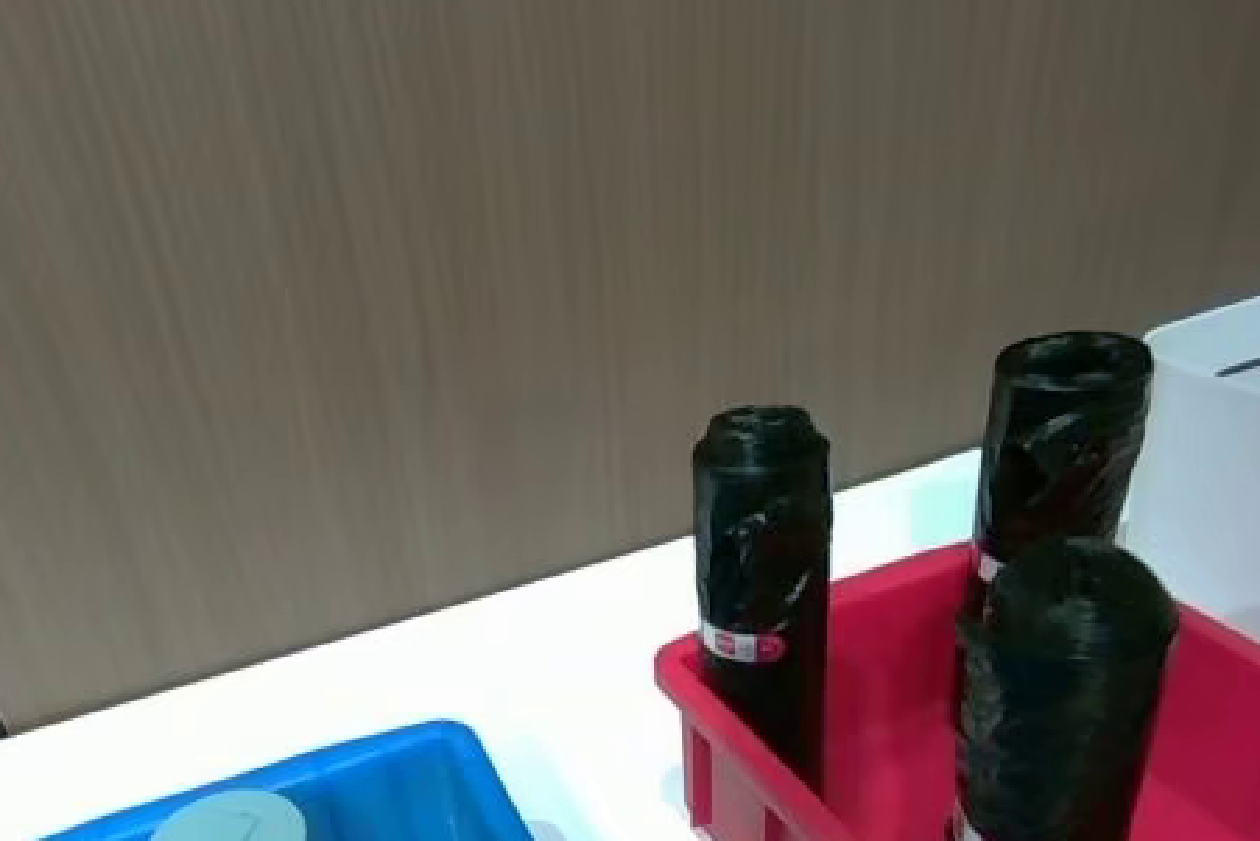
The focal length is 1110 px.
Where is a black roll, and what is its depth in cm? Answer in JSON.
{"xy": [764, 454], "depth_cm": 32.4}
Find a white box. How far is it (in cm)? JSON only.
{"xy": [1241, 501], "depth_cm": 43.4}
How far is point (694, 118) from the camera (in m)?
0.498
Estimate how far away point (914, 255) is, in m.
0.573
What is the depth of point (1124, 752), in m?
0.237
